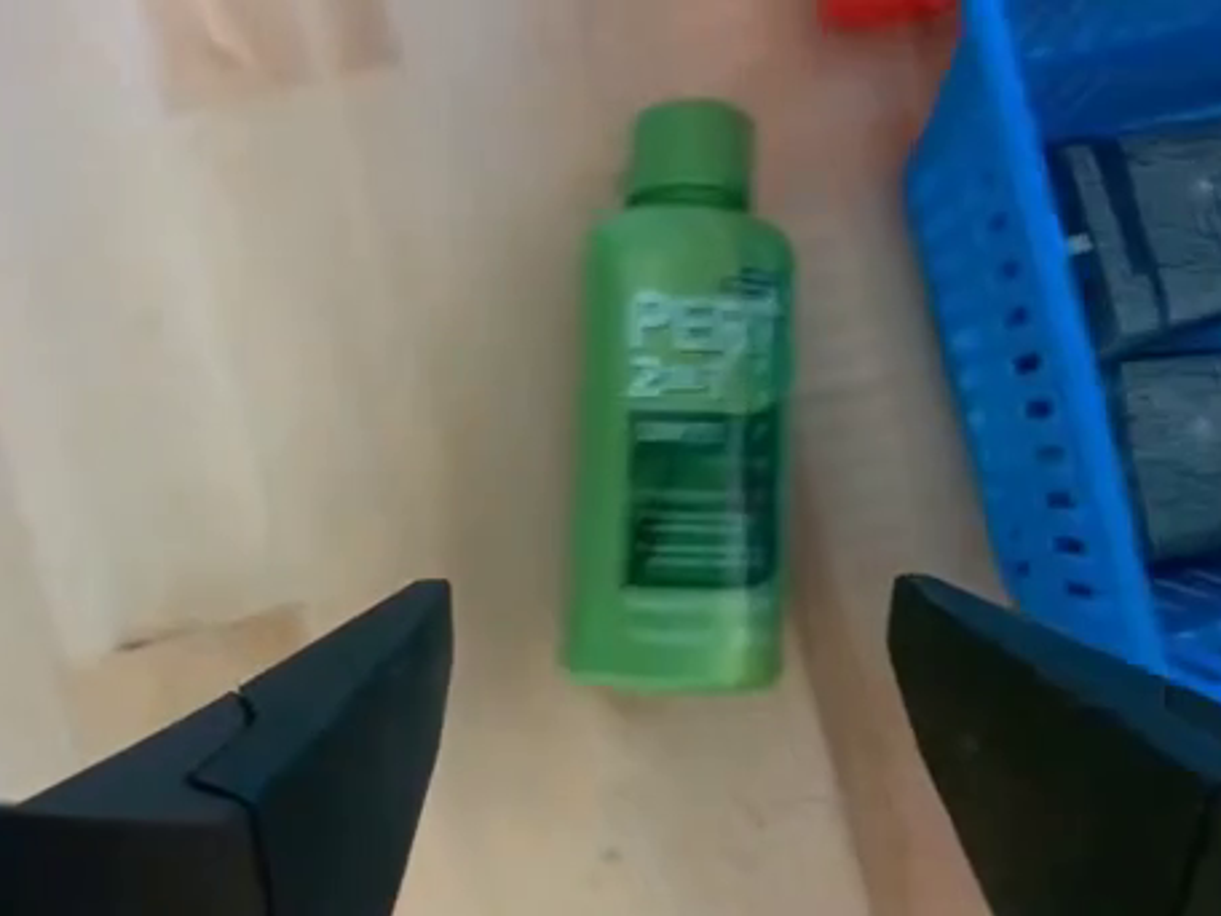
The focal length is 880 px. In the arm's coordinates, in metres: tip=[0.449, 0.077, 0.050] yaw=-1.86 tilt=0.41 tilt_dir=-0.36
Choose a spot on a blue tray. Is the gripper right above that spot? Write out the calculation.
Blue tray: pixel (1203, 322)
Going straight down, the gripper lands at: (670, 607)
Gap right in the image ≈ 0.100 m
Gap up in the image ≈ 0.051 m
Image right, in the arm's axes = (cos(yaw), sin(yaw)) = (cos(-1.86), sin(-1.86)) = (-0.285, -0.958)
Image up, in the arm's axes = (-sin(yaw), cos(yaw)) = (0.958, -0.285)
Move = gap right × image right + gap up × image up = 0.100 × (-0.285, -0.958) + 0.051 × (0.958, -0.285) = (0.020, -0.110) m
Target = tip + move = (0.449, 0.077) + (0.020, -0.110) = (0.469, -0.033) m
Distance to move = √(0.020² + (-0.110)²) = 0.112 m
Lined up (within 0.02 m)? 0.112 ≥ 0.02, so no
